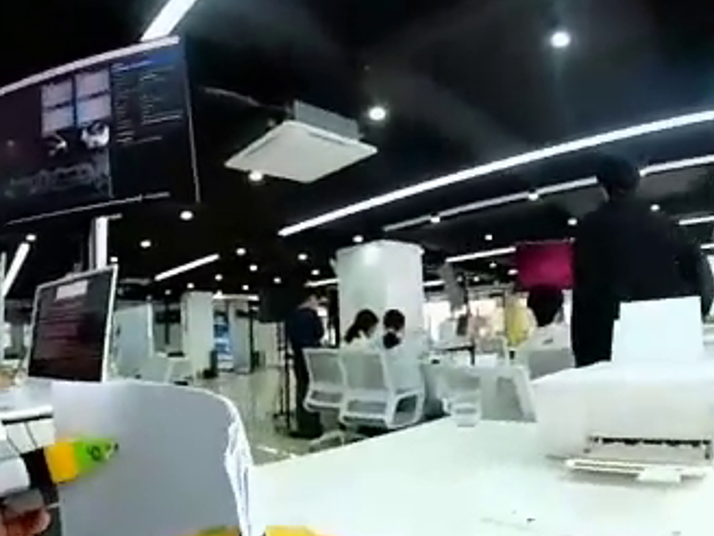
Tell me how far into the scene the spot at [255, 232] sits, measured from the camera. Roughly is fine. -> 5.2 m
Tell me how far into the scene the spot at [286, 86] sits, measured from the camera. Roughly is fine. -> 3.3 m
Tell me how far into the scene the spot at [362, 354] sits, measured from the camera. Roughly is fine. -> 3.4 m
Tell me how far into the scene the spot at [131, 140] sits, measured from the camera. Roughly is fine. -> 0.8 m
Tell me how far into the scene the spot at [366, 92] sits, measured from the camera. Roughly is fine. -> 3.5 m
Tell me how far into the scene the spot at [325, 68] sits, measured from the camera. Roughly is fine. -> 3.1 m
